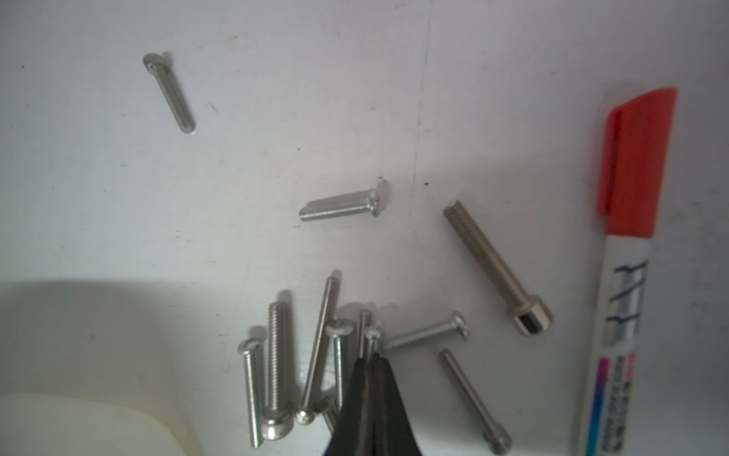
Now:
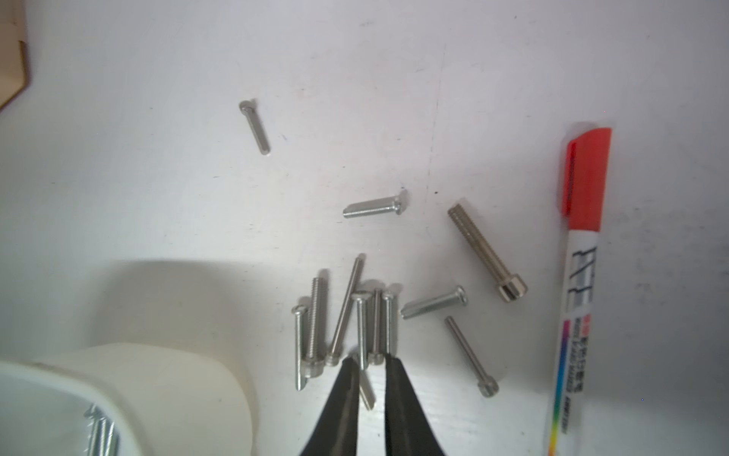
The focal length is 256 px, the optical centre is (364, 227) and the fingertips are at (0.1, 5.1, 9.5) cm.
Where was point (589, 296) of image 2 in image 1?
[635, 327]
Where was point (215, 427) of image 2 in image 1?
out of view
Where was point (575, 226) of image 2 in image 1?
[616, 230]
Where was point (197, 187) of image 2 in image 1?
[98, 179]
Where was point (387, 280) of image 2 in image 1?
[362, 301]
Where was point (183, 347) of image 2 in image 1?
[101, 393]
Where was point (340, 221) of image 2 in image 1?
[298, 225]
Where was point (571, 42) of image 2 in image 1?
out of view
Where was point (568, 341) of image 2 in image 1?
[606, 386]
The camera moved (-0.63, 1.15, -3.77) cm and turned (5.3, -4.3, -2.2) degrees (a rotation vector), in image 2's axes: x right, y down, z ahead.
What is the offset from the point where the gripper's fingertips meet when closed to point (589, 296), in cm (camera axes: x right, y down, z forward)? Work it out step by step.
Match in image 1: (635, 327)
Lens distortion: small
Corrected for the turn = (635, 327) rotated by (-5.3, 4.3, 2.2) degrees = (689, 379)
Shift in x = 689 - 589 = 100 px
Pixels from centre = 689 - 364 = 325 px
Depth = (focal length × move right - pixels from centre × move ahead) / shift = (256 × (-0.63) - 325 × (-3.77)) / 100 = (-161.28 - (-1225.25)) / 100 = 1063.97 / 100 = 10.6 cm
Right of the camera ≈ 9.3 cm
Down from the camera ≈ 2.7 cm
Offset = (right, down, depth) - fingertips = (9.3, 2.7, 10.6) - (0.1, 5.1, 9.5) = (9.2, -2.4, 1.1) cm
Between the fingers? no
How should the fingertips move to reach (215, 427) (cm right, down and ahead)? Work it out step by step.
Match in image 1: out of view, so can't triangulate
Estimated depth ≈ 12.4 cm
Right of the camera ≈ -7.2 cm
Down from the camera ≈ 9.1 cm
Offset = (right, down, depth) - fingertips = (-7.2, 9.1, 12.4) - (0.1, 5.1, 9.5) = (-7.3, 4.0, 2.9) cm
Between the fingers? no
